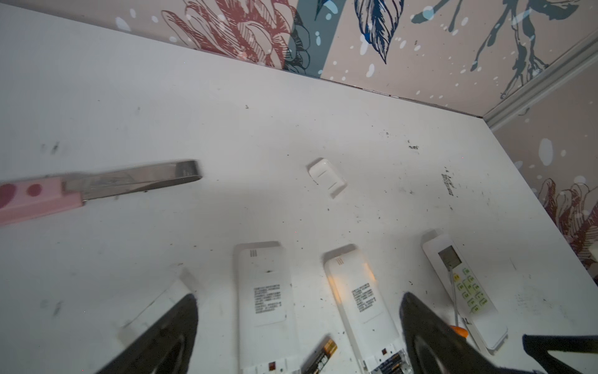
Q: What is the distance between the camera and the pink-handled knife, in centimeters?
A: 20.3
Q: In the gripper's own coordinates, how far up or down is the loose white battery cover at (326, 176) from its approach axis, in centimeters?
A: down: 4.8
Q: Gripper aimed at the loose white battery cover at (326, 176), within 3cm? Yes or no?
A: no
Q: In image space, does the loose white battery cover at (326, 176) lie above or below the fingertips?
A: above
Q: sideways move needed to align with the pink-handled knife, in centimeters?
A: left: 19.2
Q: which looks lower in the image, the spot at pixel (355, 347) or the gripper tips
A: the spot at pixel (355, 347)
